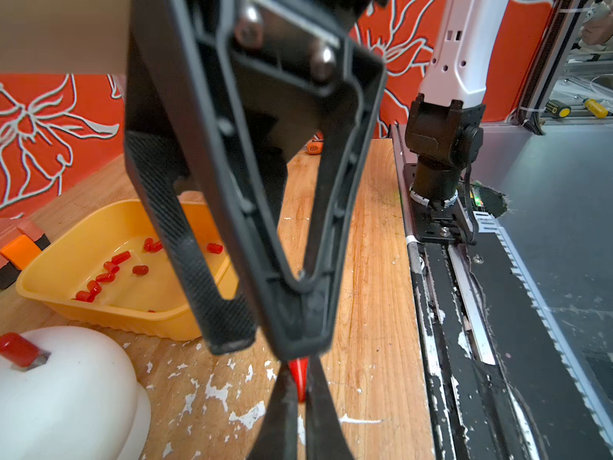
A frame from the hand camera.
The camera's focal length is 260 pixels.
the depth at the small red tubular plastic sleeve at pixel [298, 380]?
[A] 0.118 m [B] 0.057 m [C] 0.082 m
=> C
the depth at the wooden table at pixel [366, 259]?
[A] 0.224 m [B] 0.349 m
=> B
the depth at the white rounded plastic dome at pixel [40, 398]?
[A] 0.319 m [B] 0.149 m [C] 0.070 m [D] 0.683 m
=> B
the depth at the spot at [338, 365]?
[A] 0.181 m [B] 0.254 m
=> B
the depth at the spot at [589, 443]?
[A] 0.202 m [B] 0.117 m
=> A
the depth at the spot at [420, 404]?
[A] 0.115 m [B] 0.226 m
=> B
